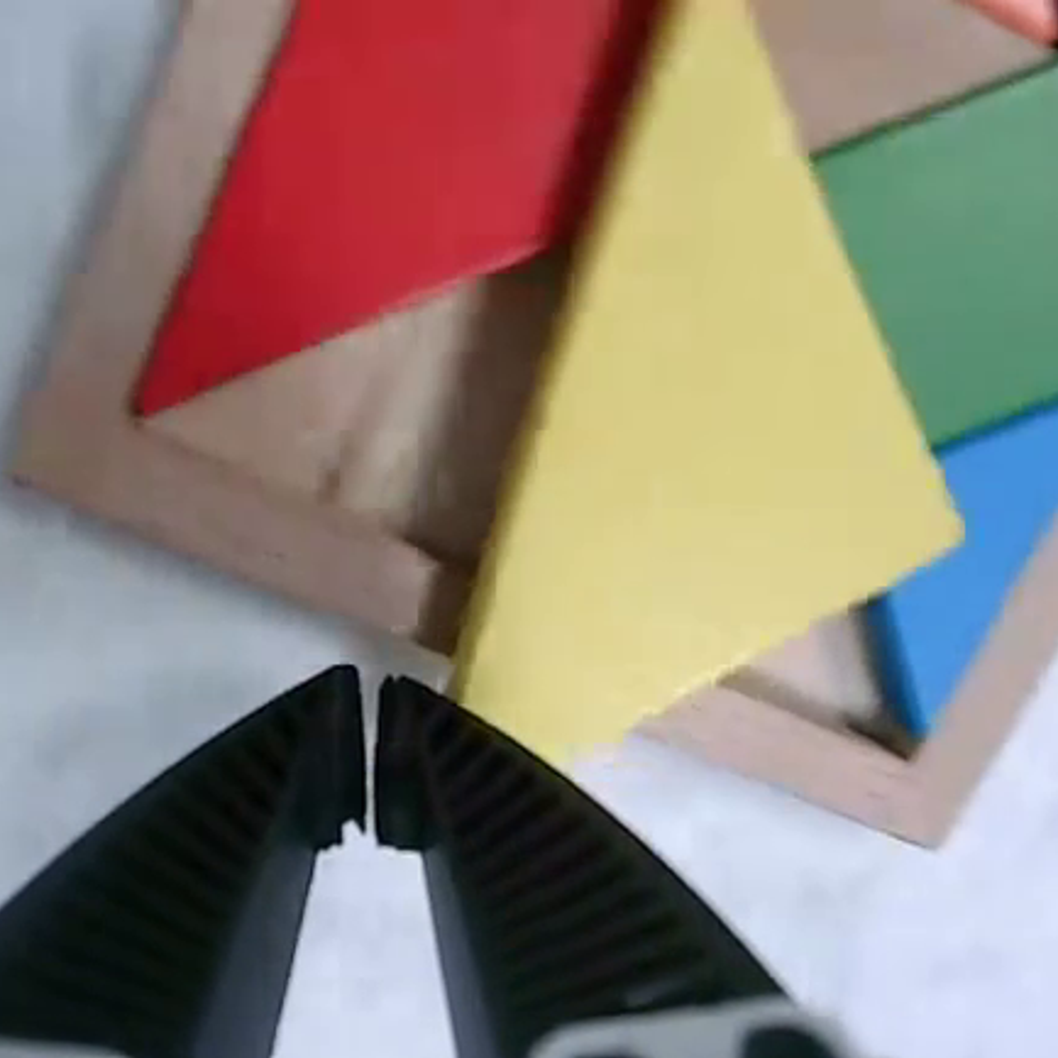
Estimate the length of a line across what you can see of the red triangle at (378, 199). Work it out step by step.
Real span ≈ 4.0 cm
Edge pixels: (239, 141), (523, 259)
Span in the image = √((523 − 239)² + (259 − 141)²) = 308 px
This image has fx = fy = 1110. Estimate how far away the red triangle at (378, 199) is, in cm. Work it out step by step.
Distance = focal length × real span / span in the image = 1110 × 4.0 / 308 = 14.4 cm
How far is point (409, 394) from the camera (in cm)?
15.7
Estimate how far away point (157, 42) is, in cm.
14.3
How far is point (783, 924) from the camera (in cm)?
17.3
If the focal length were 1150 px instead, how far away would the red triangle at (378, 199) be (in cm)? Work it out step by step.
Distance = focal length × real span / span in the image = 1150 × 4.0 / 308 = 14.9 cm
